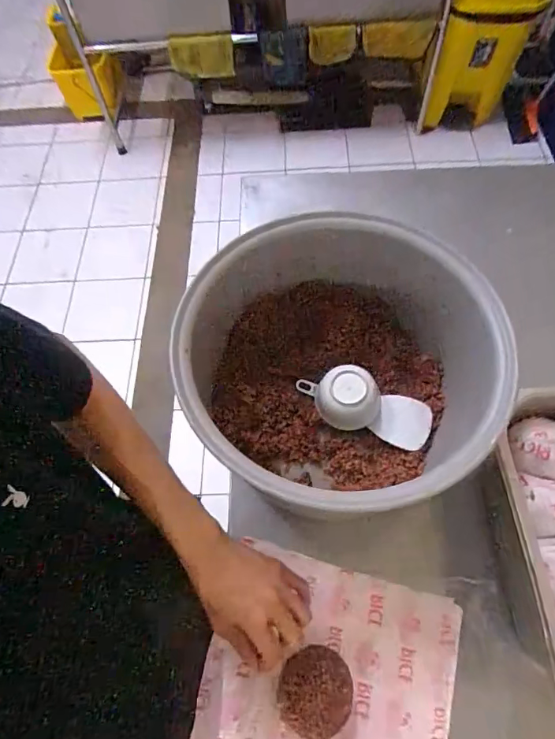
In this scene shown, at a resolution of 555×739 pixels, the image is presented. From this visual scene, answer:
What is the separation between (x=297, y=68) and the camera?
218.1 centimetres

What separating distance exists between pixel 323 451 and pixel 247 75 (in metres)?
2.147

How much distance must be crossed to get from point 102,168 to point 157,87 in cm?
48.4

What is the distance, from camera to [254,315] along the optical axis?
61.0 cm

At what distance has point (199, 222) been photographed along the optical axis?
7.163ft

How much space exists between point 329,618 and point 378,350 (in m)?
0.352

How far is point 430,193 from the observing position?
955 millimetres

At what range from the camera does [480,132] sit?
219.5cm

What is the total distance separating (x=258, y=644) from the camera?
0.444 m

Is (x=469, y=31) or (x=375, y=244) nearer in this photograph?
(x=375, y=244)

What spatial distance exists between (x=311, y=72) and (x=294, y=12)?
0.875 feet

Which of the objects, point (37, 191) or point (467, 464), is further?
point (37, 191)

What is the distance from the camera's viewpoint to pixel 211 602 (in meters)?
0.443

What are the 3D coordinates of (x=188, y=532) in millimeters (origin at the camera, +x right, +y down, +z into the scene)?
(-88, 162, 452)

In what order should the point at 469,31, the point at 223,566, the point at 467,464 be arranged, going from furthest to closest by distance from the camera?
the point at 469,31
the point at 223,566
the point at 467,464

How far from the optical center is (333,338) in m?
0.646

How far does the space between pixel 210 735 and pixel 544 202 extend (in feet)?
3.506

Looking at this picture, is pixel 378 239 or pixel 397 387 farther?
pixel 397 387

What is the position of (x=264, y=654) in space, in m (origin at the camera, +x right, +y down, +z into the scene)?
(-0.013, 0.280, 0.446)

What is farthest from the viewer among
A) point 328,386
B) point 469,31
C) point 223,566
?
point 469,31

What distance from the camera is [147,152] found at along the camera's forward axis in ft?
7.695

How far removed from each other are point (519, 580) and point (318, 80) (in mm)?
2460

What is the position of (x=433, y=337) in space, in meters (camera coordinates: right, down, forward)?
(0.214, -0.044, 0.621)
